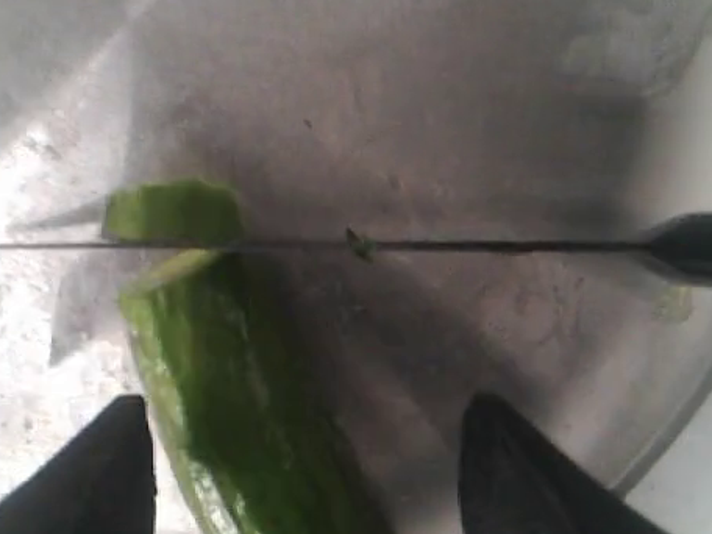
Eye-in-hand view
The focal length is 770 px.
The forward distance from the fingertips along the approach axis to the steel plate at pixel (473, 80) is five centimetres.
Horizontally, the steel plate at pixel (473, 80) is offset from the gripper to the right.
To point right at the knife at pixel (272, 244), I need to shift one centimetre left and two centimetres up.
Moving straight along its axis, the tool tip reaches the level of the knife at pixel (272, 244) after four centimetres.
